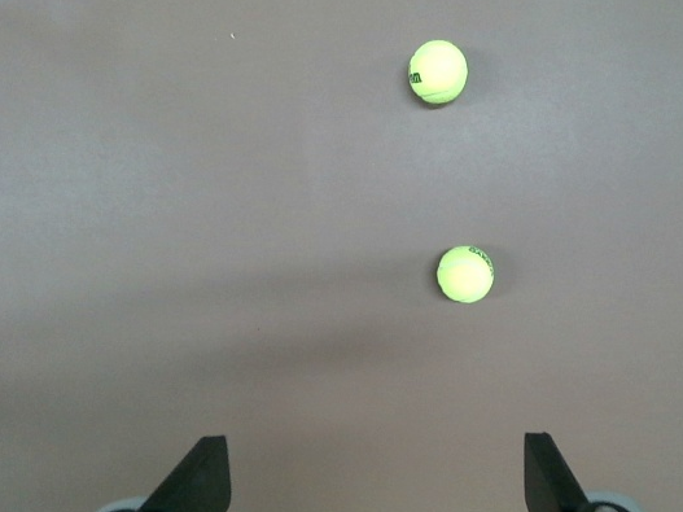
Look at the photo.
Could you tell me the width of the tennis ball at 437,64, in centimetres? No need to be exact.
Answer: Roughly 7 centimetres.
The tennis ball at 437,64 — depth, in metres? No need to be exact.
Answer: Roughly 0.55 metres.
